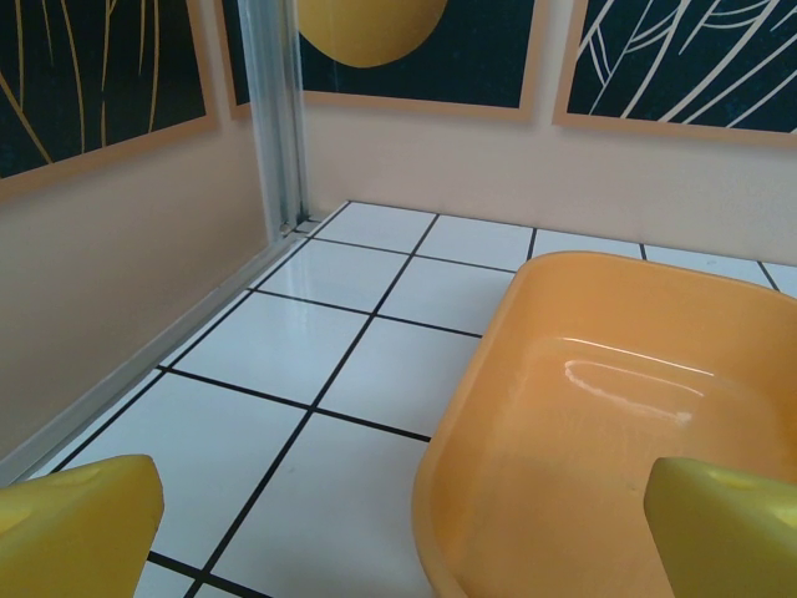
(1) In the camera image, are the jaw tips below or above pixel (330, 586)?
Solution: above
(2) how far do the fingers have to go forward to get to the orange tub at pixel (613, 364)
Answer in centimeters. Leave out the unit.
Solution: 20
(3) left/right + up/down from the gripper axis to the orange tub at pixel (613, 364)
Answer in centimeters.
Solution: right 14 and down 10
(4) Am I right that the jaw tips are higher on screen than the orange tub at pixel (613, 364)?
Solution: no
